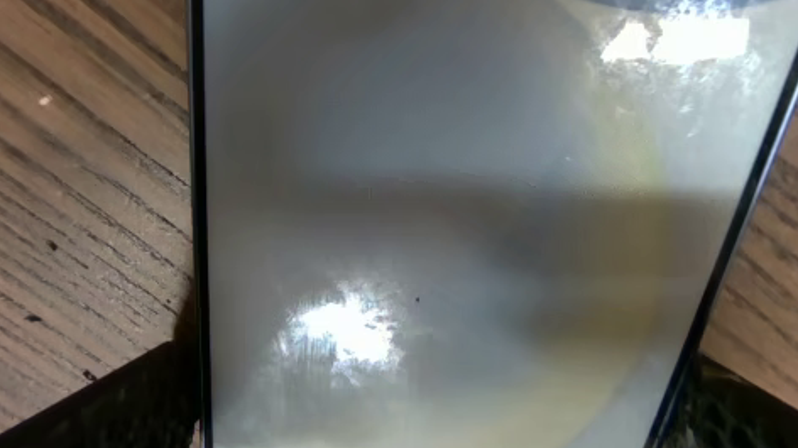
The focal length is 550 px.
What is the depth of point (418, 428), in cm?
9.6
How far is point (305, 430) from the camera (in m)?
0.097
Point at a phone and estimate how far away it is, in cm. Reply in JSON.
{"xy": [502, 51], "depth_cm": 7.3}
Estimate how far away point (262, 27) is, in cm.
7.3
